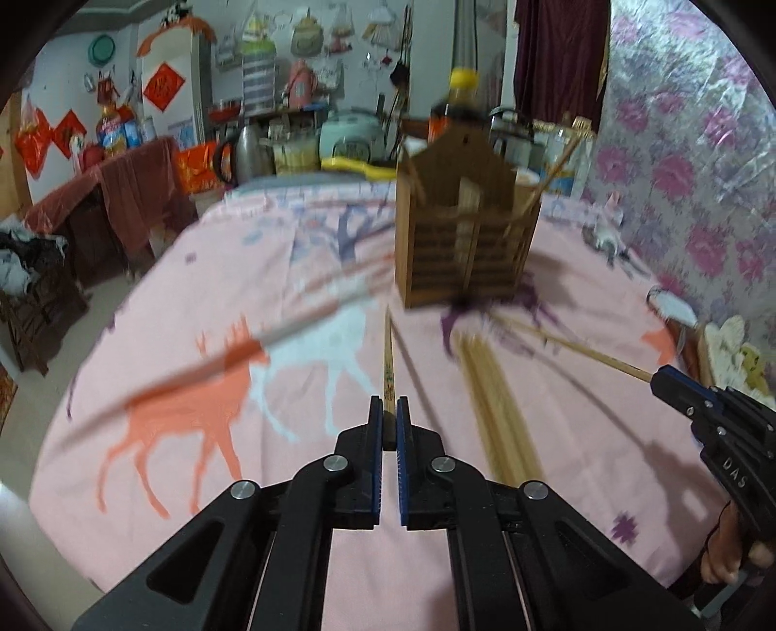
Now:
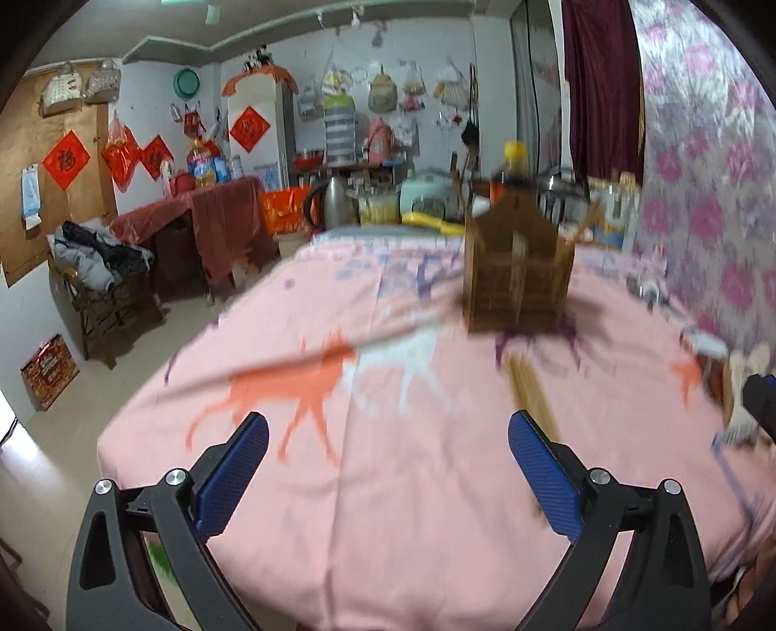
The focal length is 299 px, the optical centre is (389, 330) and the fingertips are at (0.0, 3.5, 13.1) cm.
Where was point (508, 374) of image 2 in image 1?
[461, 362]
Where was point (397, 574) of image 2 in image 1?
out of view
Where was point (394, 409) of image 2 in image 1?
[318, 427]
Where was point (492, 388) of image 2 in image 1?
[441, 380]
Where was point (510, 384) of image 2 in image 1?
[465, 374]
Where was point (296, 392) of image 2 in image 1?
[199, 418]
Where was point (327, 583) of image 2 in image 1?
out of view
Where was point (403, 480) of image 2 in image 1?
[345, 536]
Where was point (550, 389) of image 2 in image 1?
[514, 376]
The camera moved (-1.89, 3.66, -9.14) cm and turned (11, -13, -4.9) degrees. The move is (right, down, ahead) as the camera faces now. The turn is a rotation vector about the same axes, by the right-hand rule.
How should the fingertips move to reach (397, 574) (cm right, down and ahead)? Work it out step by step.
Match in image 1: out of view, so can't triangulate
Depth ≈ 15.8 cm
Right of the camera ≈ 0.6 cm
Down from the camera ≈ 17.2 cm
From the fingertips = (right, down, depth) − fingertips = (0.6, 17.2, 15.8) − (0.0, 3.5, 13.1) = (0.6, 13.7, 2.7) cm
Between the fingers? no
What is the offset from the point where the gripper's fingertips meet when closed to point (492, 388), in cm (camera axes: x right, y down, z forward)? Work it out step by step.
Match in image 1: (441, 380)
Lens distortion: small
Without the rotation = (441, 380) rotated by (-11, 13, 4.9) degrees = (513, 456)
Disparity in y = 456 − 388 = 68 px
Pixels from centre = 456 − 330 = 126 px
Depth = (focal length × move down − pixels from centre × move ahead) / disparity = (299 × 3.66 − 126 × (-9.14)) / 68 = (1094.34 − (-1151.64)) / 68 = 2245.98 / 68 = 33.0 cm
Right of the camera ≈ 11.9 cm
Down from the camera ≈ 6.7 cm
From the fingertips = (right, down, depth) − fingertips = (11.9, 6.7, 33.0) − (0.0, 3.5, 13.1) = (11.9, 3.2, 19.9) cm
Between the fingers? no
